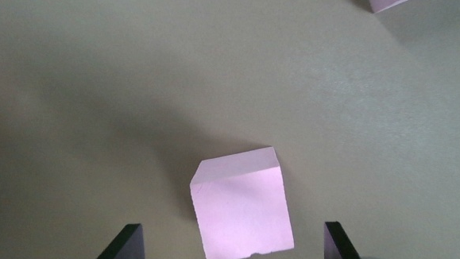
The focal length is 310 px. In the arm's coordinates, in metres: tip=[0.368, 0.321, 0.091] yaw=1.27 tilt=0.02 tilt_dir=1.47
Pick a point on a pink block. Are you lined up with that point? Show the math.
Pink block: pixel (237, 189)
Where the gripper would land: (236, 199)
Offset right in the image ≈ 0.001 m
Offset up in the image ≈ 0.006 m
Image right, in the arm's axes = (cos(yaw), sin(yaw)) = (cos(1.27), sin(1.27)) = (0.296, 0.955)
Image up, in the arm's axes = (-sin(yaw), cos(yaw)) = (-0.955, 0.296)
Move = offset right × image right + offset up × image up = 0.001 × (0.296, 0.955) + 0.006 × (-0.955, 0.296) = (-0.005, 0.003) m
Target = tip + move = (0.368, 0.321) + (-0.005, 0.003) = (0.363, 0.324) m
Length of the move = √((-0.005)² + 0.003²) = 0.006 m
Lined up (within 0.02 m)? 0.006 < 0.02, so yes
